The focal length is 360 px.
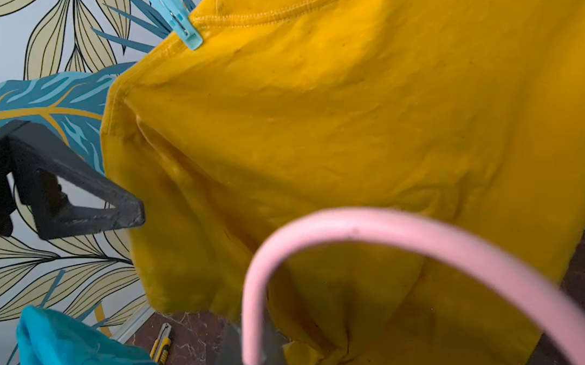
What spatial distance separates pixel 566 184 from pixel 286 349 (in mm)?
392

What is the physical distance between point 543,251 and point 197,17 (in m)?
0.364

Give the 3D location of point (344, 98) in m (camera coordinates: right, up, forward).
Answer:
(0.039, 0.063, 0.286)

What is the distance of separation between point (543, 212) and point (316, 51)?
25.0cm

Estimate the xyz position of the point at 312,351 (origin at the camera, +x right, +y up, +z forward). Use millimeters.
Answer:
(23, -213, 541)

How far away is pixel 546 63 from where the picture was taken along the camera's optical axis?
0.935 feet

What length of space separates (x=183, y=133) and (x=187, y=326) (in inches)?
18.51

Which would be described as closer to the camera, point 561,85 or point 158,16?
point 561,85

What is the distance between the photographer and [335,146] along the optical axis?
31.4 cm

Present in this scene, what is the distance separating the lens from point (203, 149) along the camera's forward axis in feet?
1.012

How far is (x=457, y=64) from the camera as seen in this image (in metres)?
0.277

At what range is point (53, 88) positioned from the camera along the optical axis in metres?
0.550

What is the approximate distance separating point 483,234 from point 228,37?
1.072 feet

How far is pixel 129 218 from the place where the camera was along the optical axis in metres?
0.195

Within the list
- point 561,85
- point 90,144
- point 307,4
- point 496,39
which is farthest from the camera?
point 90,144

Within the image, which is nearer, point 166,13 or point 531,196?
point 166,13

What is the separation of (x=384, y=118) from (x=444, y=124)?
50 mm

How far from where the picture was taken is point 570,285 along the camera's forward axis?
54.7cm

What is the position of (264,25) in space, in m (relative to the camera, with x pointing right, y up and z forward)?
(-0.021, 0.106, 0.253)

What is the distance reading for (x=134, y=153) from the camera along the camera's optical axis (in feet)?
1.012

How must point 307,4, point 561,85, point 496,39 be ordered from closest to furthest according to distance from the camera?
point 307,4
point 496,39
point 561,85

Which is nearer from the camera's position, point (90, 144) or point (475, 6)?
point (475, 6)

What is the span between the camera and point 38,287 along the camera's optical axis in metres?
0.628
